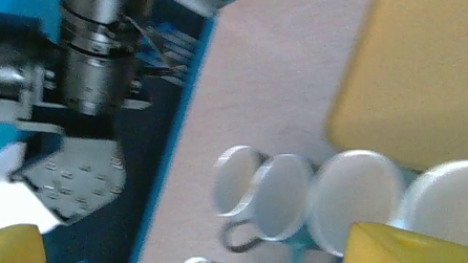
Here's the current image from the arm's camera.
Using top-left origin pixel coordinates, which of the mug at [275, 202] or the handle at [238, 248] has the minimum vertical coordinate?

the mug

In the camera's view, would moving the gripper a little to the right bring it sideways nearer to the handle at [238, 248]?

yes

